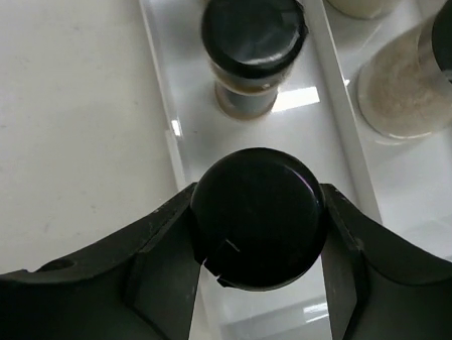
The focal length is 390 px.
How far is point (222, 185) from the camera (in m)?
0.114
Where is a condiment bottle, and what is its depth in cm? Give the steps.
Location: (257, 216)
Edge pixels: (258, 147), (258, 291)
Span in the image = 291 - 147 = 144 px
True span ≈ 4.2 cm
Depth = focal length × true span / span in the image = 390 × 4.2 / 144 = 11.4 cm
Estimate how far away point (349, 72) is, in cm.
26.4
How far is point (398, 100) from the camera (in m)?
0.219
